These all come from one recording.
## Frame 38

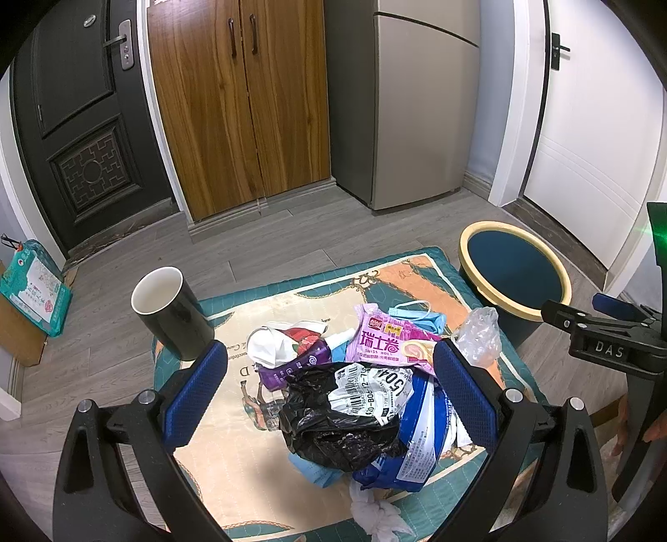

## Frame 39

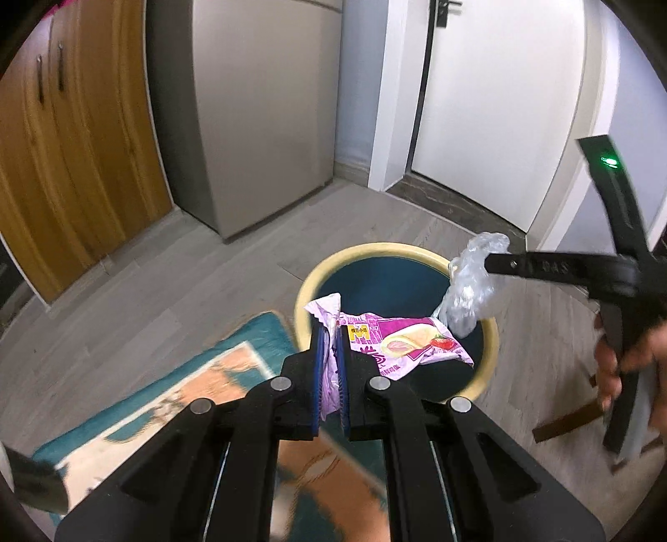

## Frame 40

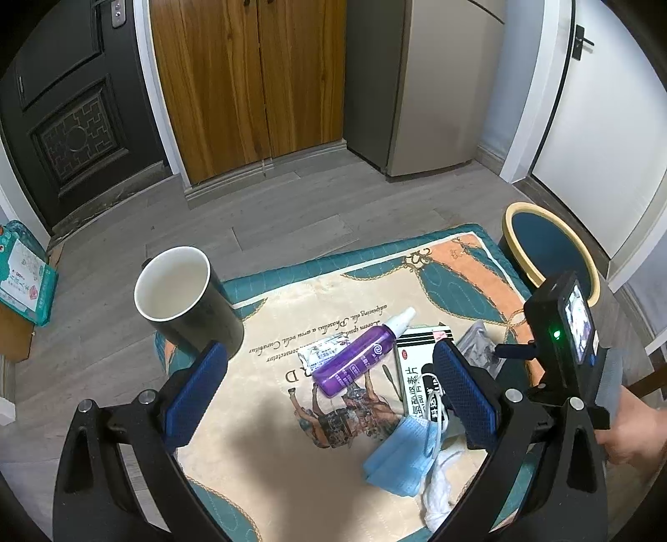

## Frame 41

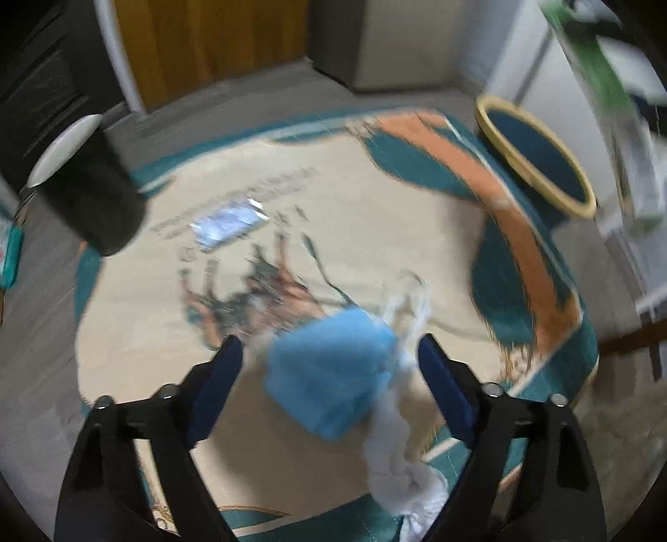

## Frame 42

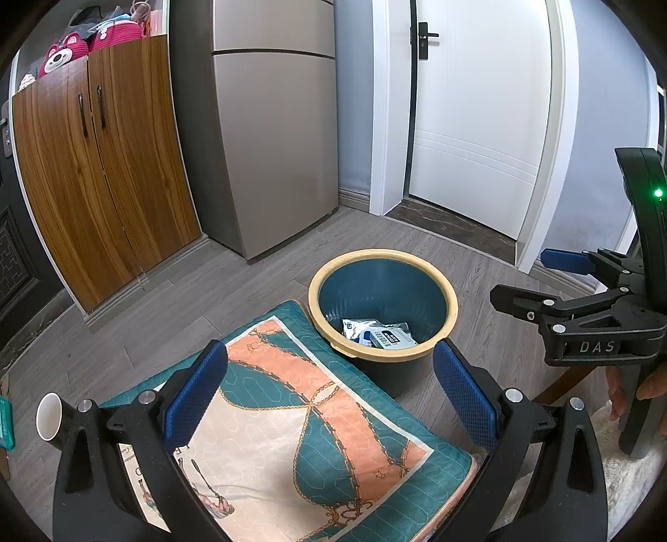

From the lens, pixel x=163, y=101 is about 58.4 centimeters away.
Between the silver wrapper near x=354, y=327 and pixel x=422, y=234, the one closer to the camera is the silver wrapper near x=354, y=327.
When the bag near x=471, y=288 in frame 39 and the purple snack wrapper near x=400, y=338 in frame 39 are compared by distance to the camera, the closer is the purple snack wrapper.
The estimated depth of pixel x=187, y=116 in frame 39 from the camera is 48.8 centimeters.
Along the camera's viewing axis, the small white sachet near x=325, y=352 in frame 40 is 26.6 centimeters out.
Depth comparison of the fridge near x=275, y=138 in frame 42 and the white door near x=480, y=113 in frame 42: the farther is the white door.
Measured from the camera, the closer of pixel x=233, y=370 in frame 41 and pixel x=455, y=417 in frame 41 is pixel x=455, y=417 in frame 41.
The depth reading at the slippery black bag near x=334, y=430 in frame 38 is 16.8 centimeters.
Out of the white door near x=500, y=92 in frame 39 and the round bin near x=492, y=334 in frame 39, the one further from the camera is the white door.
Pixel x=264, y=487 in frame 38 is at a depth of 20.1 centimeters.
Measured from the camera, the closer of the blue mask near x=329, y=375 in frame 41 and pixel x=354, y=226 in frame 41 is the blue mask near x=329, y=375 in frame 41.
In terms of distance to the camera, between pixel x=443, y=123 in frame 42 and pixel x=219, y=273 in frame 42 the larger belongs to pixel x=443, y=123 in frame 42.
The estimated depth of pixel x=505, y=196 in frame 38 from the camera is 102.2 centimeters.
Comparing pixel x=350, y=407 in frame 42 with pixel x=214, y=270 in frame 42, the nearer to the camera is pixel x=350, y=407 in frame 42.
